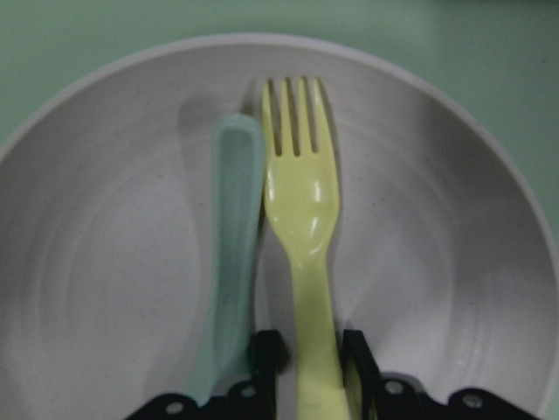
The real-world distance between the plate at (104, 220) and the tines at (293, 114) is approximately 7.5 cm.
From pixel (533, 40) to pixel (289, 342) it is 13.9 cm.
In this image, the depth of the plate at (104, 220) is roughly 14.2 cm.
A string stretched from pixel (195, 100) to pixel (163, 273) would measure 6.3 cm.
The distance from pixel (196, 269) to pixel (475, 73) is 12.1 cm.
From where the picture was taken, the tines at (293, 114) is about 13.1 cm away.
